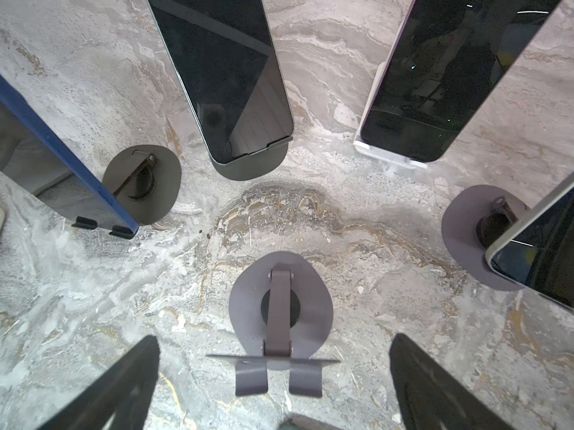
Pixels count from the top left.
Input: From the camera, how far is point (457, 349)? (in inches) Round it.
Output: 8 inches from the camera.
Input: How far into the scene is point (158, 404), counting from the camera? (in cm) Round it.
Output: Estimated at 18 centimeters.
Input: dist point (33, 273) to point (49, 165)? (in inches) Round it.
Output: About 6 inches apart.
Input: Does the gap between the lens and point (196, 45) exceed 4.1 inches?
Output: yes
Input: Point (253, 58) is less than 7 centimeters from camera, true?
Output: no
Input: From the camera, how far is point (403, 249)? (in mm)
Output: That's 217 millimeters.
